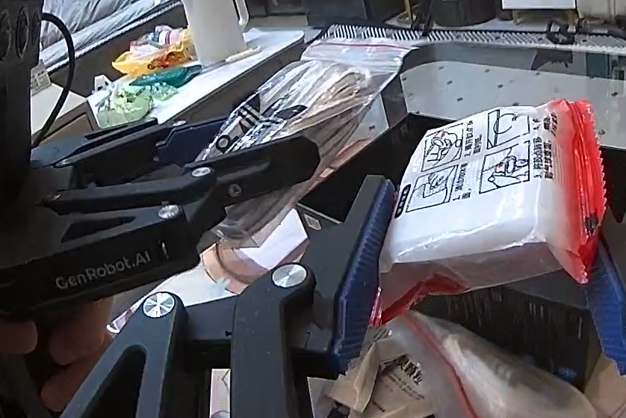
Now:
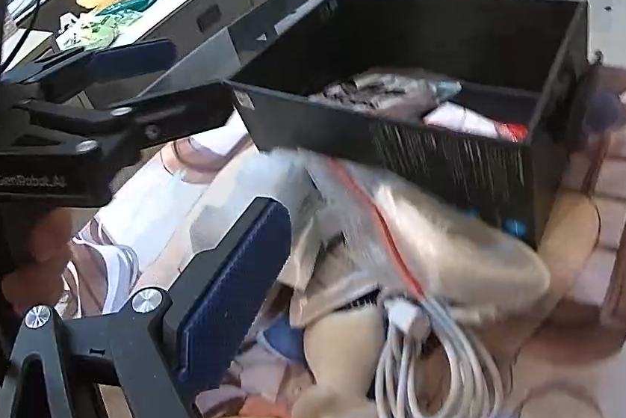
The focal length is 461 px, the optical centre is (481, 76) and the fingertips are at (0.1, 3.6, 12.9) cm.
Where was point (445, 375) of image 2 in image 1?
out of view
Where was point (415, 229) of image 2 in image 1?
[480, 378]
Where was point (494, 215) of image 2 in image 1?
[548, 363]
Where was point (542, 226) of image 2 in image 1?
[591, 369]
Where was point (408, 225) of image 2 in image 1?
[473, 374]
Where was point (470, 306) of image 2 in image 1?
out of view
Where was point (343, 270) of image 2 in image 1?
[400, 395]
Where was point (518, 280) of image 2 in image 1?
out of view
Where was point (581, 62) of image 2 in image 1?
out of view
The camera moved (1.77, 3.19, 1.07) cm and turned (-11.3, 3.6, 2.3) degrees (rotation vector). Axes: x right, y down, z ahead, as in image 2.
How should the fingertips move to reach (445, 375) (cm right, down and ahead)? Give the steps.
In image 1: out of view, so can't triangulate
Estimated depth ≈ 16.3 cm
Right of the camera ≈ -1.5 cm
Down from the camera ≈ 12.5 cm
Offset = (right, down, depth) - fingertips = (-1.5, 12.5, 16.3) - (0.1, 3.6, 12.9) = (-1.6, 8.9, 3.4) cm
Is that point where the fingertips would close? no
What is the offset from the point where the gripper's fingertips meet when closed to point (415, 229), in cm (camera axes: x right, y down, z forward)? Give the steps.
In image 1: (480, 378)
Lens distortion: too large to triangulate
Estimated depth ≈ 14.7 cm
Right of the camera ≈ -2.2 cm
Down from the camera ≈ 5.1 cm
Offset = (right, down, depth) - fingertips = (-2.2, 5.1, 14.7) - (0.1, 3.6, 12.9) = (-2.3, 1.5, 1.8) cm
Is that point where the fingertips would close? no
